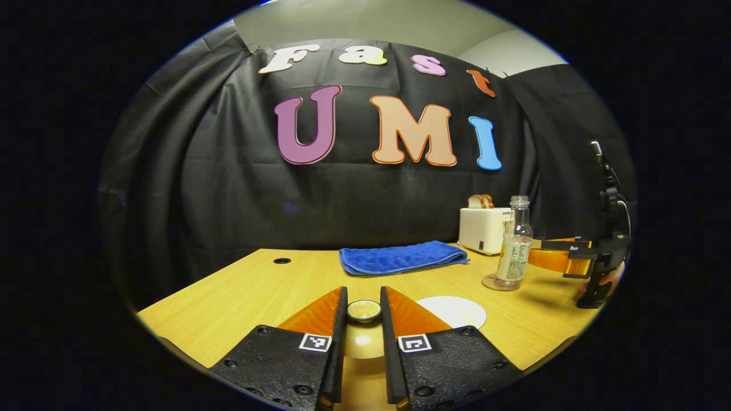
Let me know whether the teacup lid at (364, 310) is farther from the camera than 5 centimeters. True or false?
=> true
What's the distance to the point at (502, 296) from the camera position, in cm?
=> around 21.3 centimeters
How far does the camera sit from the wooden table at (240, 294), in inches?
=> around 9.6 inches
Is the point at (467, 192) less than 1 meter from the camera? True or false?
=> true
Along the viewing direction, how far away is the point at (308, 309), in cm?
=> around 9.9 centimeters
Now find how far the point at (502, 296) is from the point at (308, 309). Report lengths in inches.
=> around 12.4 inches
